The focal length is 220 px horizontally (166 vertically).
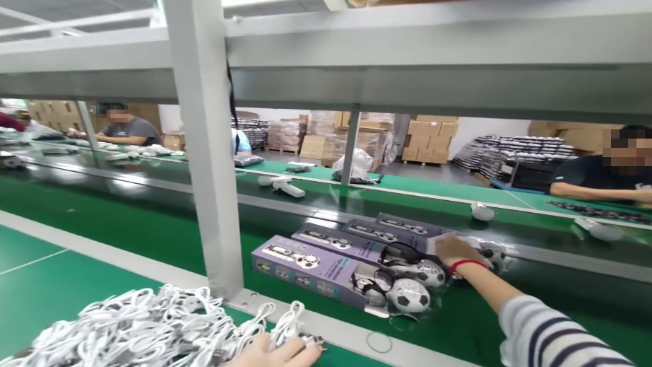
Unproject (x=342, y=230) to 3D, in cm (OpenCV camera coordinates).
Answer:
(4.0, 15.0, 53.7)

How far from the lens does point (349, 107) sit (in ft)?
3.135

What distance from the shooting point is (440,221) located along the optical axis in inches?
32.70

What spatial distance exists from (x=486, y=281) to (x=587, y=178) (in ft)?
5.063

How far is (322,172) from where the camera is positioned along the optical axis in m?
1.350

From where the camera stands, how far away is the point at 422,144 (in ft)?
17.384

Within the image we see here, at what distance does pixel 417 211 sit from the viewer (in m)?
0.910

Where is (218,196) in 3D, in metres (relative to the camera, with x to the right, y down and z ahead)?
(-0.138, 0.022, 0.287)

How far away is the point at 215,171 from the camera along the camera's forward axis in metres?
0.272

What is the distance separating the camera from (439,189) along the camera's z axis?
3.839 ft

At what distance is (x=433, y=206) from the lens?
3.090ft

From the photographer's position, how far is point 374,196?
1.103 meters

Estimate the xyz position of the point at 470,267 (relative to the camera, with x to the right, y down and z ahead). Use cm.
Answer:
(23.1, 17.7, 35.5)
